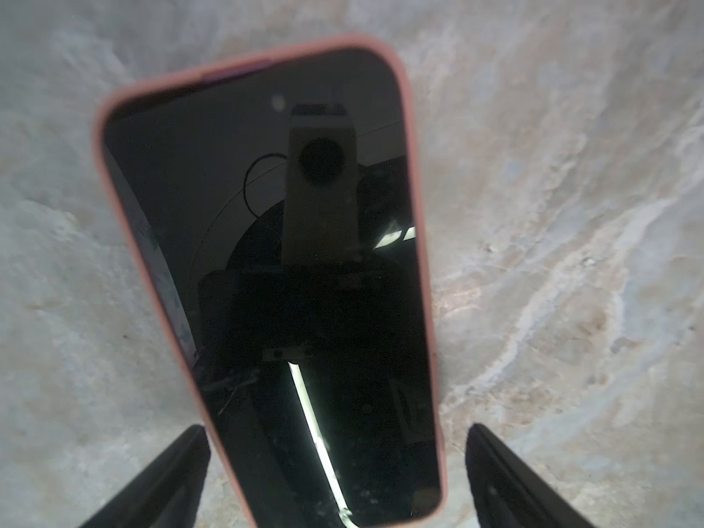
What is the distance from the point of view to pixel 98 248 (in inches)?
3.19

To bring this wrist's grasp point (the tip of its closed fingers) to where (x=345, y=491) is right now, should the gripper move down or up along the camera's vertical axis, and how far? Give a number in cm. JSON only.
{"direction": "down", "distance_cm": 3.1}

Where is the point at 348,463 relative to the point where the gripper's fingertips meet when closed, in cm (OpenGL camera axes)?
(0.4, -1.8, -1.8)

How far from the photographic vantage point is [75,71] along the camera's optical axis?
69 millimetres

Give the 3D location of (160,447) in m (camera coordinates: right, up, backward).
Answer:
(-0.070, -0.063, -0.103)

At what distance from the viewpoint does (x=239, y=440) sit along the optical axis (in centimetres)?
10.3

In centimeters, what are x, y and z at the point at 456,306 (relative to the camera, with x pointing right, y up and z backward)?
(3.4, -1.3, -9.9)

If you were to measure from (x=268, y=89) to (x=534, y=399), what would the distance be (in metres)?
0.132

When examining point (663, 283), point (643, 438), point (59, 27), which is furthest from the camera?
point (643, 438)

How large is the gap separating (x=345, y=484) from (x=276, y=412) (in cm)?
4.1

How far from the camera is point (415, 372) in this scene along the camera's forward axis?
0.103 metres

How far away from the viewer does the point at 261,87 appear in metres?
0.074

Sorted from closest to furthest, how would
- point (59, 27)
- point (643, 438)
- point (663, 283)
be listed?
1. point (59, 27)
2. point (663, 283)
3. point (643, 438)

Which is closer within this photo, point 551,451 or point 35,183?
point 35,183

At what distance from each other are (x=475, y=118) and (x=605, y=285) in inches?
2.73

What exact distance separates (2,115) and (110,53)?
3.2 cm

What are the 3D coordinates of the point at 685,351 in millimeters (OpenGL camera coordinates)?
(122, -30, -114)

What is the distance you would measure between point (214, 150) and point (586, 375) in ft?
0.471

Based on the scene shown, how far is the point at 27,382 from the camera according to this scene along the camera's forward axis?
0.296 ft

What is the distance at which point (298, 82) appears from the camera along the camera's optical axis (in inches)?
2.94

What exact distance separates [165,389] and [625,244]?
0.157 metres

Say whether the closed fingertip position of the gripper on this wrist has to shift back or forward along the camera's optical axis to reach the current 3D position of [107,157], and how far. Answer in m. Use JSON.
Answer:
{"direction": "back", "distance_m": 0.018}

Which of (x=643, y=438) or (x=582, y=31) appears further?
(x=643, y=438)

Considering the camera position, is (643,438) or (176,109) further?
(643,438)

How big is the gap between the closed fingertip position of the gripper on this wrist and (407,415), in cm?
3.0

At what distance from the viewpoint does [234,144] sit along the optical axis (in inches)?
3.02

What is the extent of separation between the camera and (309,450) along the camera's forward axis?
0.107m
